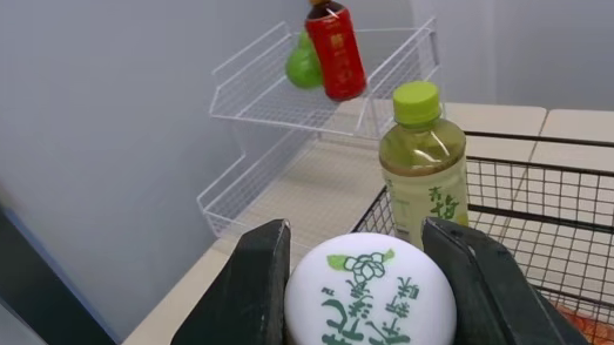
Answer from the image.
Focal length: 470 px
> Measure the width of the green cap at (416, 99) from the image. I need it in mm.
~29 mm
